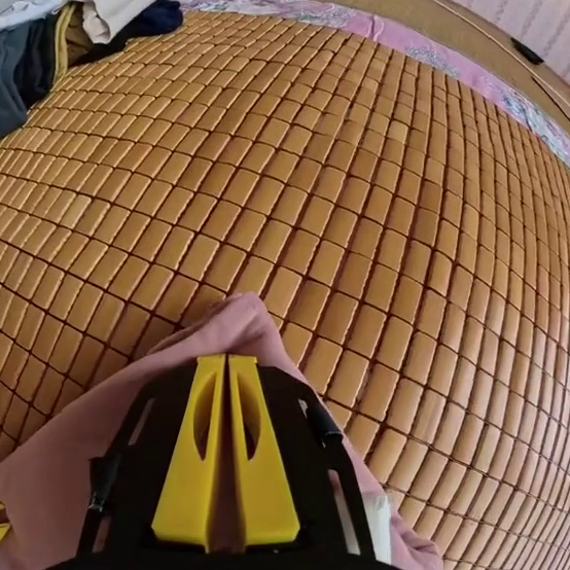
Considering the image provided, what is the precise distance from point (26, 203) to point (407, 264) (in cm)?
37.2

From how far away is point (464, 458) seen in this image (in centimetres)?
17.6

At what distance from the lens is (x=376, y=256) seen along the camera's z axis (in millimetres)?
227

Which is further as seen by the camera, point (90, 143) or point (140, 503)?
point (90, 143)

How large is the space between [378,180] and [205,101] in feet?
0.656

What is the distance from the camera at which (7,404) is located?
0.150 meters

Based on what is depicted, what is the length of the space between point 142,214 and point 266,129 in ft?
0.476

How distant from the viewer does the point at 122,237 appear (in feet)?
0.705

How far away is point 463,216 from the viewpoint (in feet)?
0.837

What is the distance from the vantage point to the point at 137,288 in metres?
0.199

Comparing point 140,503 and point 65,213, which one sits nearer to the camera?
point 140,503

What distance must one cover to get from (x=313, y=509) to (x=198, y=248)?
7.65 inches

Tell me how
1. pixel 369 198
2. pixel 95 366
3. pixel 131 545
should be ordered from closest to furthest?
pixel 131 545 < pixel 95 366 < pixel 369 198

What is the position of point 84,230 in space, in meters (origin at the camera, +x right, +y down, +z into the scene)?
(-0.170, -0.057, 0.214)

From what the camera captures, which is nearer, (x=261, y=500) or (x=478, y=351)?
(x=261, y=500)

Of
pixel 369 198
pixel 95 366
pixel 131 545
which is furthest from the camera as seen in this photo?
pixel 369 198

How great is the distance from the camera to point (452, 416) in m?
0.186

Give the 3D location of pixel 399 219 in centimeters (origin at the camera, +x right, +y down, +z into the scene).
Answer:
(9.8, -5.8, 24.3)

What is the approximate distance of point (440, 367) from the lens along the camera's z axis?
197 millimetres

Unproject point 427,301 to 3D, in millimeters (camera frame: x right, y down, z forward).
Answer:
(111, 8, 215)

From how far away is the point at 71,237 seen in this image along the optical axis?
0.211m

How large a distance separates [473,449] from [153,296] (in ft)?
0.907

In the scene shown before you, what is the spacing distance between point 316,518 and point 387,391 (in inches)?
5.86
